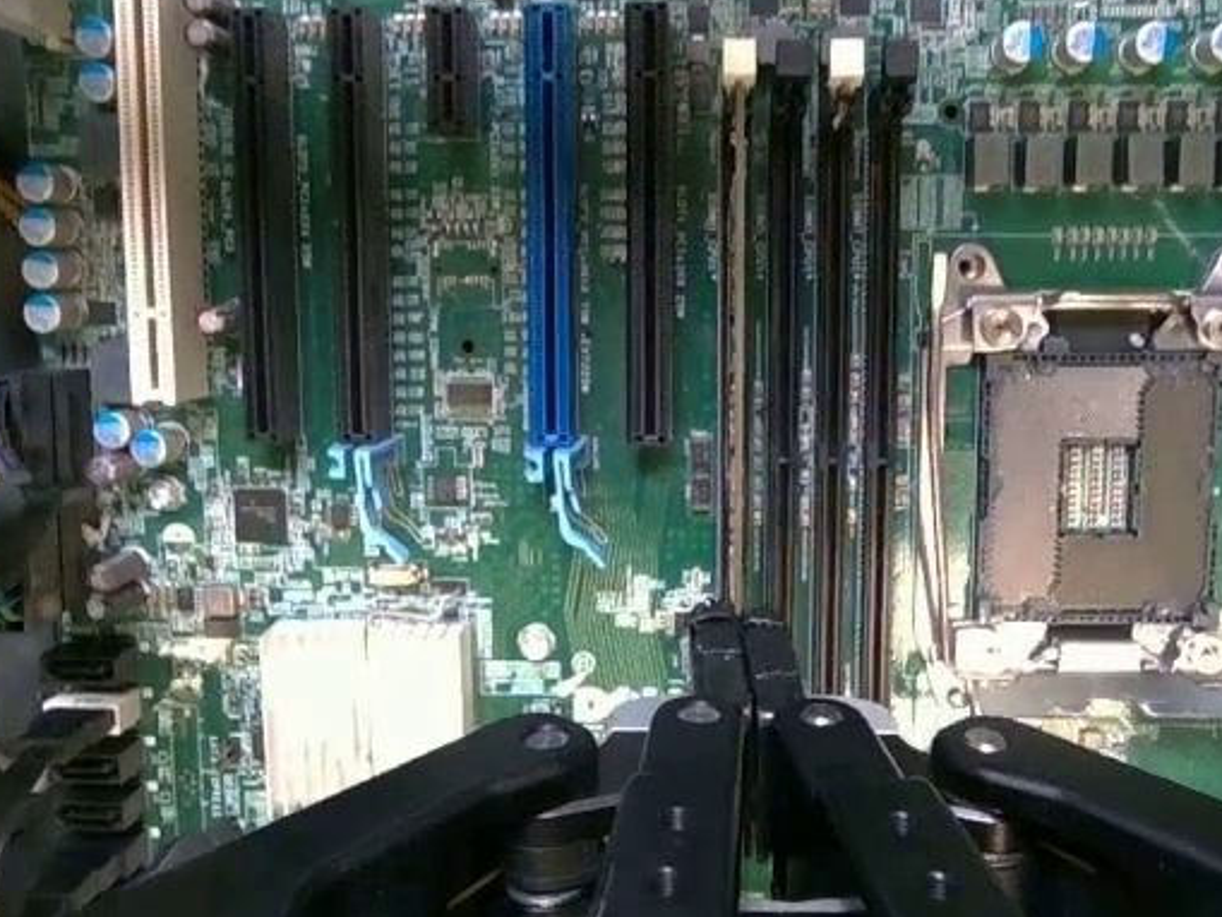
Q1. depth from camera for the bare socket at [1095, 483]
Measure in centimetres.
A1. 20.1 centimetres

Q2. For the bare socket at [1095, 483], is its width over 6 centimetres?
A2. No

